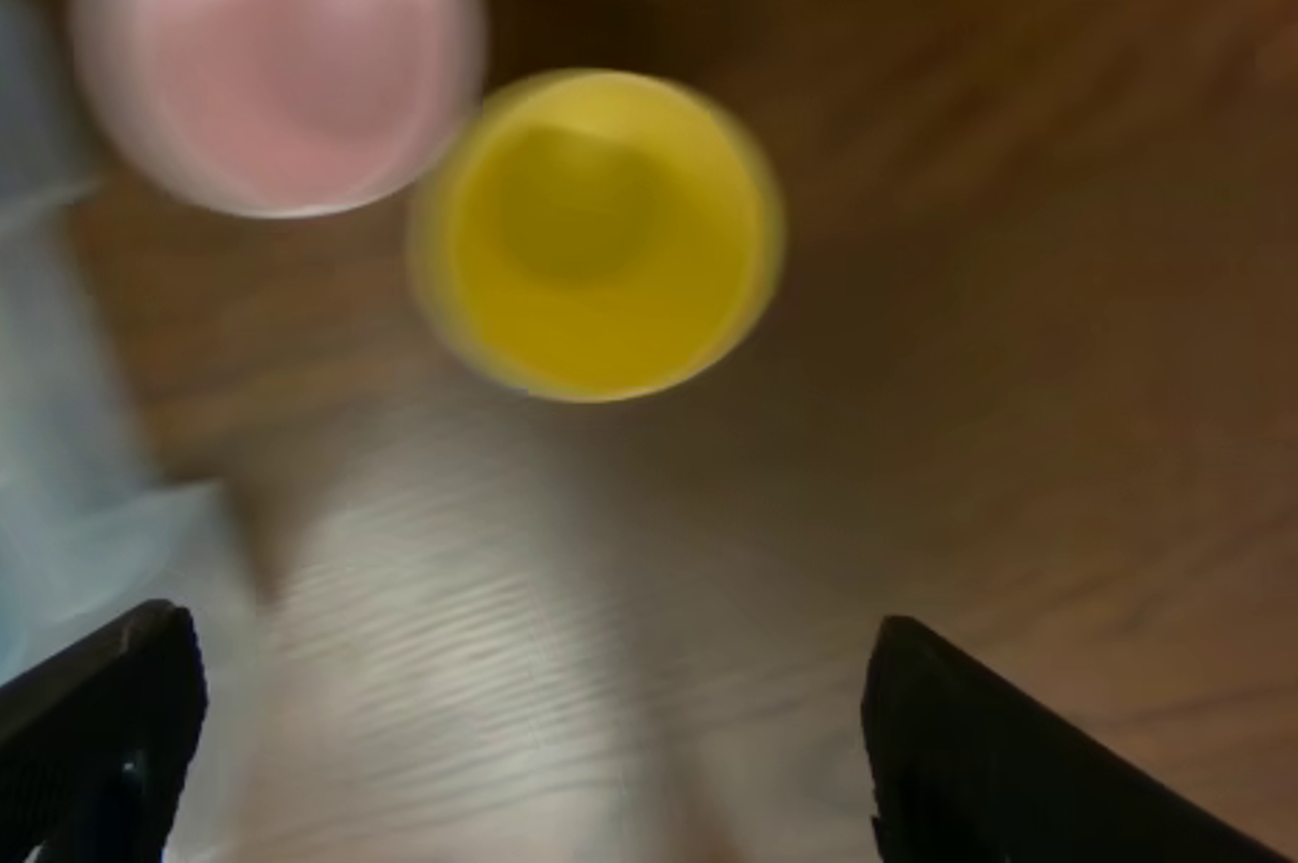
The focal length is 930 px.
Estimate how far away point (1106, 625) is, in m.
0.332
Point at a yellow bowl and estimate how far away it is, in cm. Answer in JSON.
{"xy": [595, 242], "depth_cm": 28.5}
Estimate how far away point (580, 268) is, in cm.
28.5
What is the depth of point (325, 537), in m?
0.318
